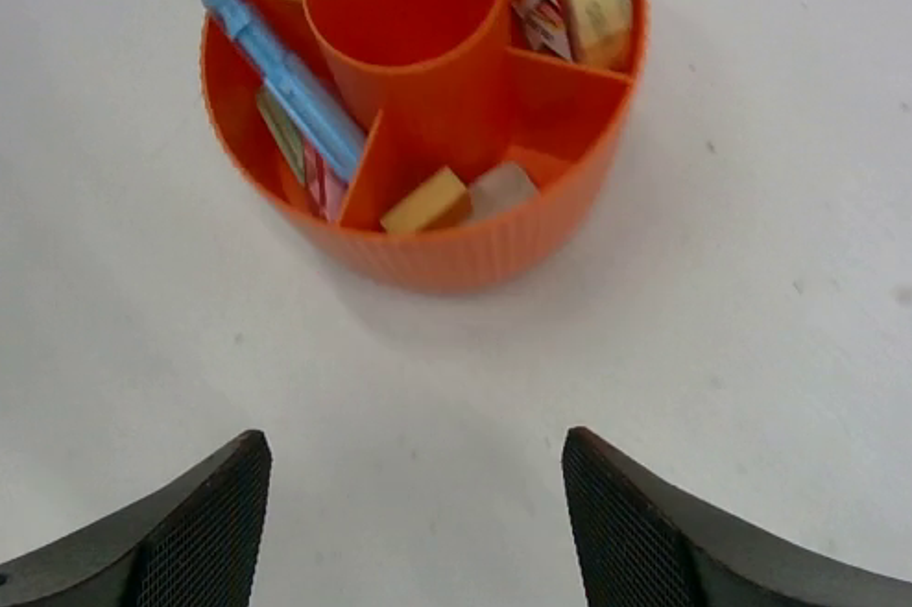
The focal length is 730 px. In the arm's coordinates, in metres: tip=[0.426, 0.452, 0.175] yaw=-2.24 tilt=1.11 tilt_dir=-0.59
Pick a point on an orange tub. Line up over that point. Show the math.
Orange tub: pixel (445, 259)
Where the gripper would land: (475, 468)
Error right in the image ~ -0.003 m
Error up in the image ~ 0.065 m
Image right, in the arm's axes = (cos(yaw), sin(yaw)) = (cos(-2.24), sin(-2.24)) = (-0.620, -0.784)
Image up, in the arm's axes = (-sin(yaw), cos(yaw)) = (0.784, -0.620)
Move = error right * image right + error up * image up = -0.003 * (-0.620, -0.784) + 0.065 * (0.784, -0.620) = (0.053, -0.038) m
Goal = tip + move = (0.426, 0.452) + (0.053, -0.038) = (0.479, 0.414) m
Length of the move = sqrt(0.053**2 + (-0.038)**2) = 0.065 m
Lined up already (within 0.02 m)? 0.065 >= 0.02, so no
